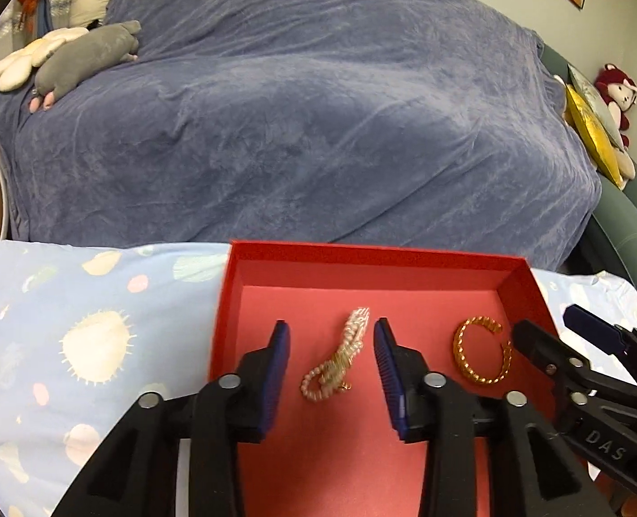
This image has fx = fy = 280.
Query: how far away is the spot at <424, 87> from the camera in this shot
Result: 64.8 centimetres
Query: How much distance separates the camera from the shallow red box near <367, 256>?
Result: 18.6 centimetres
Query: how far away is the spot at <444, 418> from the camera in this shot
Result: 5.8 centimetres
